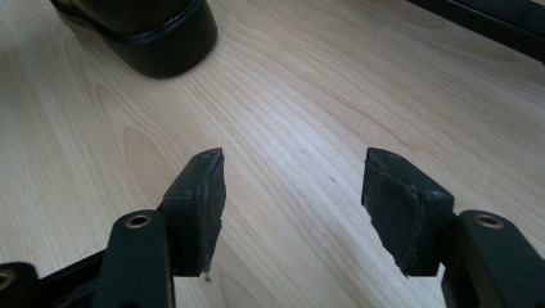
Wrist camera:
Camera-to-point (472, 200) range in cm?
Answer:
14.4 centimetres
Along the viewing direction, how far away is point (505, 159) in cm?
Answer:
15.1 centimetres
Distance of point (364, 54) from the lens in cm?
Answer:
20.0 centimetres
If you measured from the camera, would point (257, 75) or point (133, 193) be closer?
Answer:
point (133, 193)
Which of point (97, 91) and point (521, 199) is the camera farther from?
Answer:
point (97, 91)
